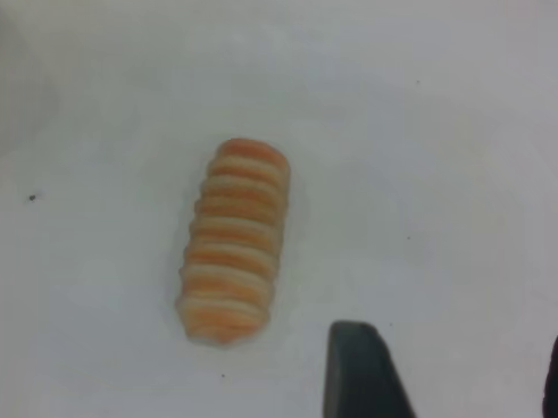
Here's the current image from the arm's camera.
How long is the bread seen at x=228, y=273 in reality (cm)? Roughly is fine. Say it as you would aloud.
Fourteen centimetres

Confirm or deny: the bread seen at x=228, y=273 is wider than 4.4 centimetres. Write 1 for yes and 0 for no.
1

So how far away from us is the bread seen at x=228, y=273 in this picture (cm)? Roughly is fine. Say it as you would aloud.
Forty-four centimetres

